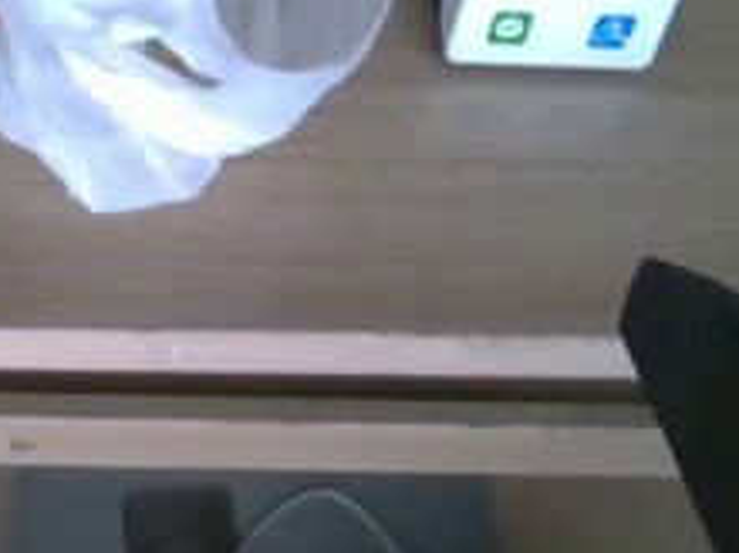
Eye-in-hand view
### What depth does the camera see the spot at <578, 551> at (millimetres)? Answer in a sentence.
The spot at <578, 551> lies at roughly 1006 millimetres from the camera.

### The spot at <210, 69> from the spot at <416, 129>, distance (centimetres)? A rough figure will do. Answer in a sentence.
From the spot at <210, 69> to the spot at <416, 129> it is 14 centimetres.

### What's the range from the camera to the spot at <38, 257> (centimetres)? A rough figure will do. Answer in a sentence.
The distance between the lens and the spot at <38, 257> is 44 centimetres.

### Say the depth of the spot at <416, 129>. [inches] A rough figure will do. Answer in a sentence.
The range from the camera to the spot at <416, 129> is 21 inches.

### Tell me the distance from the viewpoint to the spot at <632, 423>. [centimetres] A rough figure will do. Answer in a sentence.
Relative to the camera, the spot at <632, 423> sits at a depth of 57 centimetres.

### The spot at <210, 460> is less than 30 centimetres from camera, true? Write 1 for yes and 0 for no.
0

